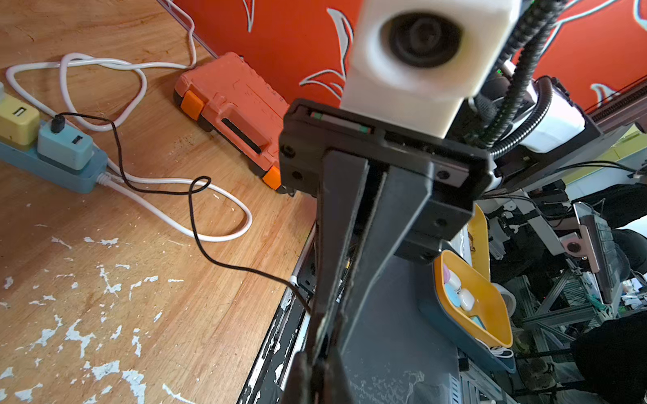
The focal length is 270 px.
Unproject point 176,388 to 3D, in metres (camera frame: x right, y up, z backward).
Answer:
(-0.169, -0.200, -0.305)

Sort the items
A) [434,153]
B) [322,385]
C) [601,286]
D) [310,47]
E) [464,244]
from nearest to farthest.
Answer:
[322,385], [434,153], [601,286], [310,47], [464,244]

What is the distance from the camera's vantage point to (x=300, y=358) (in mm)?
86

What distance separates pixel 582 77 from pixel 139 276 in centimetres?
84.4

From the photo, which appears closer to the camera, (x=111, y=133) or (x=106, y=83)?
(x=111, y=133)

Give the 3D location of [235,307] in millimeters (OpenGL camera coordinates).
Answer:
(-128, -145, -394)

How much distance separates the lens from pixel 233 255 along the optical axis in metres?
0.43

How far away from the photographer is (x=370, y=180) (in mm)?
139

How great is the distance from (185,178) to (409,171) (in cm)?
40.8

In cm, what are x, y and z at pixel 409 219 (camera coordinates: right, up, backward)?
(3.8, -0.7, -12.2)

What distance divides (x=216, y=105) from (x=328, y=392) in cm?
50.3

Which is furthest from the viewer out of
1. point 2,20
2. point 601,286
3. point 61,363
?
point 601,286

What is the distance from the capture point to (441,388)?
0.61m

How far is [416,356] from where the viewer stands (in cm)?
60.5

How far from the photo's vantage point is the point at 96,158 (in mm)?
337

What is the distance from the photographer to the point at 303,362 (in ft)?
0.28

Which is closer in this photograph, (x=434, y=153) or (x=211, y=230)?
(x=434, y=153)

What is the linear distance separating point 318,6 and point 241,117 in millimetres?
299

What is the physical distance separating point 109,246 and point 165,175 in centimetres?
13.0

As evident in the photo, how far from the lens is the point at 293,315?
1.488 feet

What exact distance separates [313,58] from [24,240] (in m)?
0.60

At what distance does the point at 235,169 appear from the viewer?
519 mm
